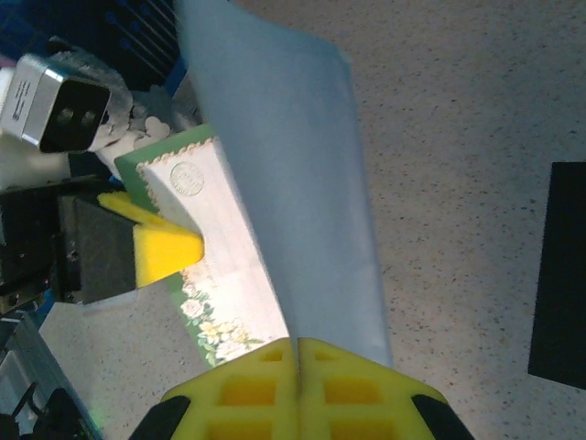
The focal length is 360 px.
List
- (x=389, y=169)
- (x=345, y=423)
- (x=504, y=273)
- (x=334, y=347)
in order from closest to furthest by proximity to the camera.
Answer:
(x=345, y=423)
(x=334, y=347)
(x=504, y=273)
(x=389, y=169)

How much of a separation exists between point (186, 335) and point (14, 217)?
30.9cm

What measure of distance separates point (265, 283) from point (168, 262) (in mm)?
56

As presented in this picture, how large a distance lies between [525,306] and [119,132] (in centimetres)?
46.5

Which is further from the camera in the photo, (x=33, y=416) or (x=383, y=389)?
(x=33, y=416)

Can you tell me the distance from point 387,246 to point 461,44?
9.45 inches

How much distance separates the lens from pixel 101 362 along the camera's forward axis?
50.5 centimetres

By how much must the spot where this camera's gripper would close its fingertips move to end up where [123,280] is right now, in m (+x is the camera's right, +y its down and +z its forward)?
(-0.092, -0.005, 0.095)

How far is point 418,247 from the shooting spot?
1.104 ft

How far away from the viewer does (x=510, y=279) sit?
0.29 metres

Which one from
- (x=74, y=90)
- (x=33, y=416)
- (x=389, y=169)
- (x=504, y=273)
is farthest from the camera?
(x=33, y=416)

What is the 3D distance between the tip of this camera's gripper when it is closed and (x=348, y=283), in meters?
0.27

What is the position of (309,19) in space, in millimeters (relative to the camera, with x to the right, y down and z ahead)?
(24, -309, 539)

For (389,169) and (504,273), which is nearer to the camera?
(504,273)

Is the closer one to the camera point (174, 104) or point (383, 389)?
point (383, 389)

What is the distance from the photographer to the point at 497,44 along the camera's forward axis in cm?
36.8

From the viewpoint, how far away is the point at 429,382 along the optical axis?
0.29m

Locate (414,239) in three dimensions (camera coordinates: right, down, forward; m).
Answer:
(0.114, 0.015, 0.341)

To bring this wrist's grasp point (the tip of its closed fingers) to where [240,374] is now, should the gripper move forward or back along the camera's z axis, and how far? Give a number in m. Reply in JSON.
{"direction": "back", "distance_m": 0.021}

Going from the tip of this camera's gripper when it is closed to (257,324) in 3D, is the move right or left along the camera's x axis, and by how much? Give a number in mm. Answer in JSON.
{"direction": "left", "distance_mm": 23}

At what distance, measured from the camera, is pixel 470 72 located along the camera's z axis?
14.66 inches

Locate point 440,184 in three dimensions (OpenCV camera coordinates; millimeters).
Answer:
(142, -38, 347)

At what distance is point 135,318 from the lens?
0.50 meters

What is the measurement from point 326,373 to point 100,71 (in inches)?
18.82

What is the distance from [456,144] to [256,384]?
34.6 centimetres

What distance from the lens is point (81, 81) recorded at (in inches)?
7.18

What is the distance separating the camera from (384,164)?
0.39 m
